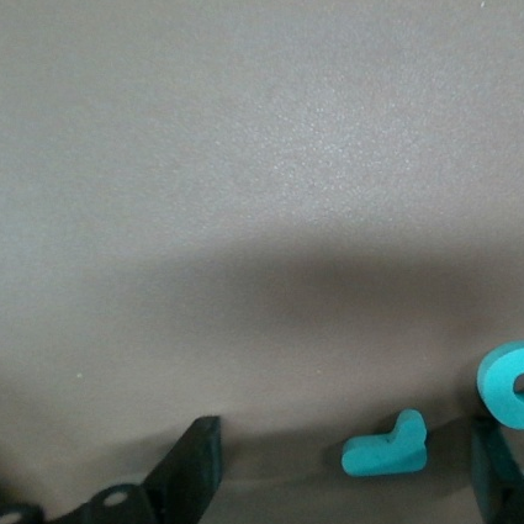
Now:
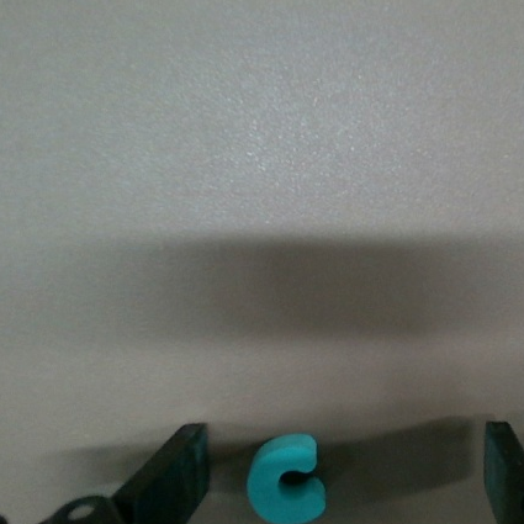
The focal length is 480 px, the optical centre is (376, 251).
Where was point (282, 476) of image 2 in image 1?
[514, 379]
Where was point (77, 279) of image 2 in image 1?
[287, 219]
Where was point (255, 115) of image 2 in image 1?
[426, 29]
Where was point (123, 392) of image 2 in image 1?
[347, 321]
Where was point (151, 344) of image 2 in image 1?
[364, 270]
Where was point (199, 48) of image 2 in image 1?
out of view
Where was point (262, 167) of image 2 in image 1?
[441, 78]
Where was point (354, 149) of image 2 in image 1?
out of view
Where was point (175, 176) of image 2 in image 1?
[361, 103]
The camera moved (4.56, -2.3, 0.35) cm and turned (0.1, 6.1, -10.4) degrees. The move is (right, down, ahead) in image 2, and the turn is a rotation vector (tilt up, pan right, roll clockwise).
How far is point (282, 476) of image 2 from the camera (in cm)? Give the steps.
Match in image 1: (514, 379)
Lens distortion: small
With the camera's turn undone = (514, 379) rotated by (-0.1, -6.1, 10.4) degrees = (436, 395)
Shift in x = 436 - 282 = 154 px
Pixels from centre = 436 - 376 = 60 px
Depth = (focal length * move right - pixels from centre * move ahead) / shift = (480 * 4.56 - 60 * 0.35) / 154 = (2188.8 - 21) / 154 = 2167.8 / 154 = 14.1 cm
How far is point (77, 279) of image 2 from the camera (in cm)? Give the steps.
Match in image 1: (287, 219)
Lens distortion: small
With the camera's turn undone = (287, 219) rotated by (-0.1, -6.1, 10.4) degrees = (241, 198)
Shift in x = 241 - 77 = 164 px
Pixels from centre = 241 - 376 = -135 px
Depth = (focal length * move right - pixels from centre * move ahead) / shift = (480 * 4.56 - (-135) * 0.35) / 164 = (2188.8 - (-47.25)) / 164 = 2236.05 / 164 = 13.6 cm
